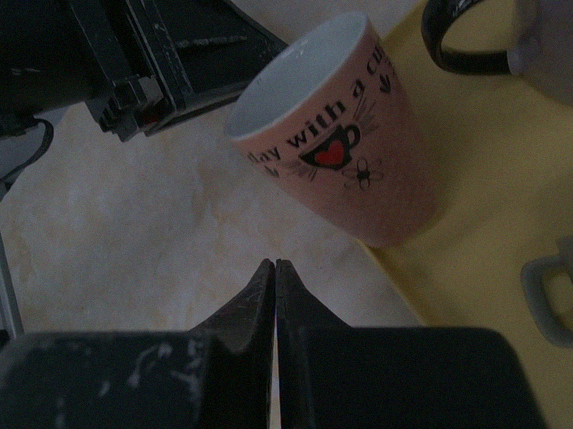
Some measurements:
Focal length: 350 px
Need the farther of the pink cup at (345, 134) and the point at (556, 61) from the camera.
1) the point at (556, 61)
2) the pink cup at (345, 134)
1
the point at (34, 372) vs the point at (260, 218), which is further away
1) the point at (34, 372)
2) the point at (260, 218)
2
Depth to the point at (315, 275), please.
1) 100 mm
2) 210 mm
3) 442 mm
2
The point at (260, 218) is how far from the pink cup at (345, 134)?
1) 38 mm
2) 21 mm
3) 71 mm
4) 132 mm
4
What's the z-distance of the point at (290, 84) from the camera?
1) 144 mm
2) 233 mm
1
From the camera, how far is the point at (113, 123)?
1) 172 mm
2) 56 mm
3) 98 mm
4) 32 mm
1
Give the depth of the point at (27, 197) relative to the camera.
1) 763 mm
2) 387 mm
2
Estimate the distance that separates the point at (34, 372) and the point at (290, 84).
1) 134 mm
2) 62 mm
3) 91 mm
1
